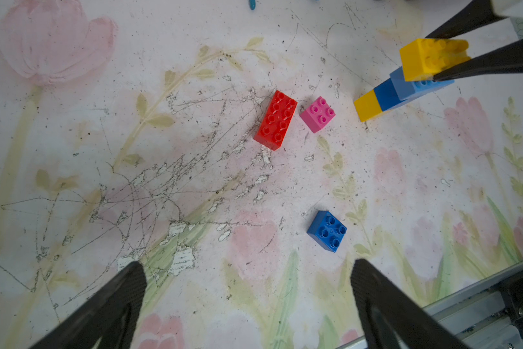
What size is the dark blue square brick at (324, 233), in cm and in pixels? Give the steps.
Physical size ~ 3.4 cm
Opposite edges: (319, 244), (334, 217)
Size in pixels = sqrt((334 - 319)**2 + (244 - 217)**2) = 31 px
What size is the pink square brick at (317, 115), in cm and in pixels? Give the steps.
Physical size ~ 3.7 cm
Opposite edges: (307, 125), (328, 105)
Size in pixels = sqrt((328 - 307)**2 + (125 - 105)**2) = 29 px
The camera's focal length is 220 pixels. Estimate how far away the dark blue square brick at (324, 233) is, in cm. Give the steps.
Distance from the camera = focal length * physical size / size in pixels = 220 * 3.4 / 31 = 24.1 cm
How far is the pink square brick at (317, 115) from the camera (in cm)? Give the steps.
Distance from the camera = focal length * physical size / size in pixels = 220 * 3.7 / 29 = 28.1 cm
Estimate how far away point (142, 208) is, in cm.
22.5
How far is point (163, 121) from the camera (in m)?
0.249
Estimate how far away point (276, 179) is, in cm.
26.7
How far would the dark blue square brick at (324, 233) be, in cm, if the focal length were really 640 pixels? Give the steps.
Distance from the camera = focal length * physical size / size in pixels = 640 * 3.4 / 31 = 70.2 cm
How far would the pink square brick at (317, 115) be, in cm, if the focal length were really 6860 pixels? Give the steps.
Distance from the camera = focal length * physical size / size in pixels = 6860 * 3.7 / 29 = 875.2 cm
